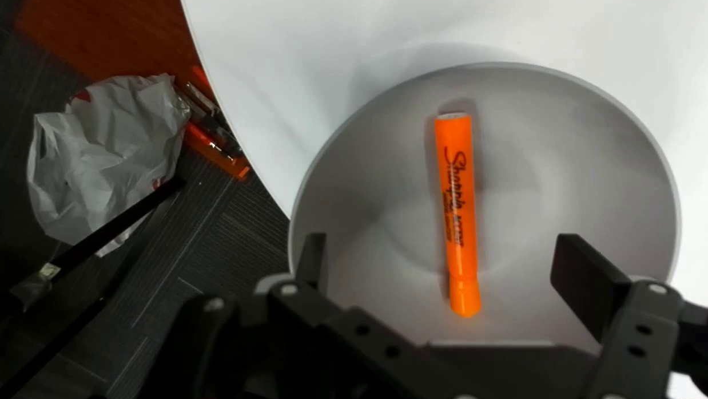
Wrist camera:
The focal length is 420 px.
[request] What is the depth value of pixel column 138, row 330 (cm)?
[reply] ~121.8 centimeters.
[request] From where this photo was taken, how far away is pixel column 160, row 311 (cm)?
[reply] ~118.4 centimeters.
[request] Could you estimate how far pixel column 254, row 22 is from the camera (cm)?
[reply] ~21.9 centimeters.
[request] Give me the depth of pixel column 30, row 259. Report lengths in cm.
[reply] ~117.6 centimeters.
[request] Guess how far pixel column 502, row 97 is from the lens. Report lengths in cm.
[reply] ~20.2 centimeters.
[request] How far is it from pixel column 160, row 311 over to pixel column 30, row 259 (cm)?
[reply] ~38.3 centimeters.
